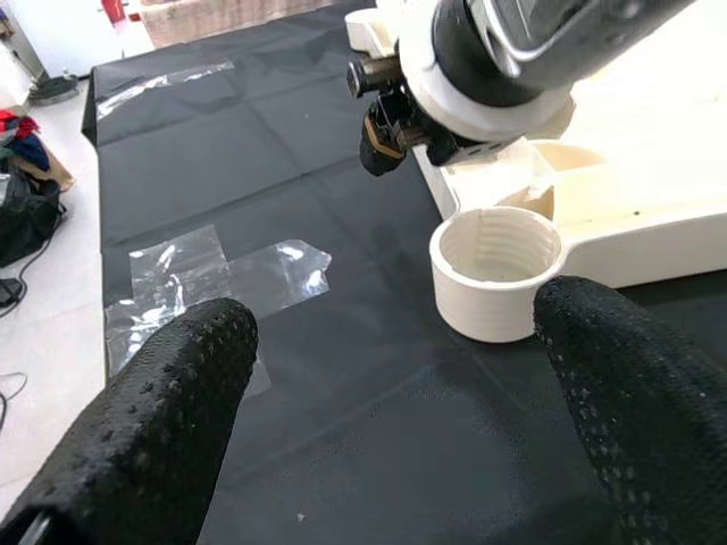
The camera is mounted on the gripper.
From where this photo was taken, how far away is the point at (558, 341)?
about 9.1 cm
Depth of the point at (374, 463) from the viewer?
about 18.3 cm
Which has the larger depth value, the point at (258, 220) or the point at (143, 319)?
the point at (258, 220)
I'd like the distance from the camera to the point at (601, 19).
about 11.4 cm
Tell me the distance from the viewpoint to the point at (130, 313).
about 27.5 cm
Distance of the point at (243, 470) from the lens?
about 18.8 cm
what is distance between the point at (601, 19) and the point at (258, 220)
about 25.8 cm
